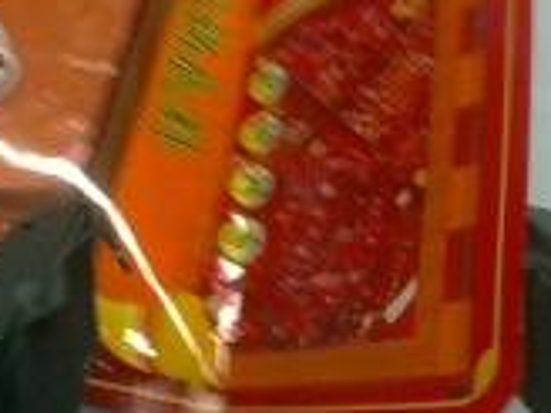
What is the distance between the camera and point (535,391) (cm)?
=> It's roughly 9 cm from the lens.
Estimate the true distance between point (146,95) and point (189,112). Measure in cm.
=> Looks like 1 cm.
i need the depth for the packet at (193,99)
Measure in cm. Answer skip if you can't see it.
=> Around 15 cm.
